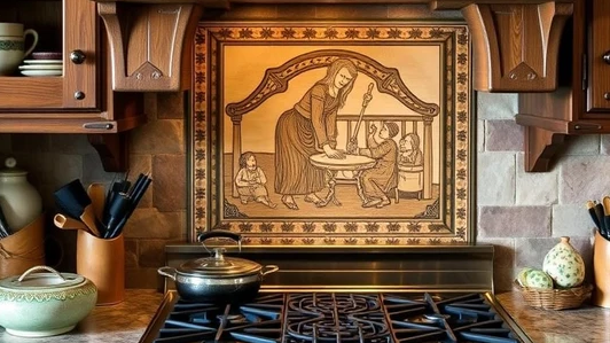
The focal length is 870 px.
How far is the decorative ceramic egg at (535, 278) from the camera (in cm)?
240.6
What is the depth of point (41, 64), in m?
2.24
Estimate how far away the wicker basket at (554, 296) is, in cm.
239.3
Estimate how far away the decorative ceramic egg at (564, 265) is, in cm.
241.0
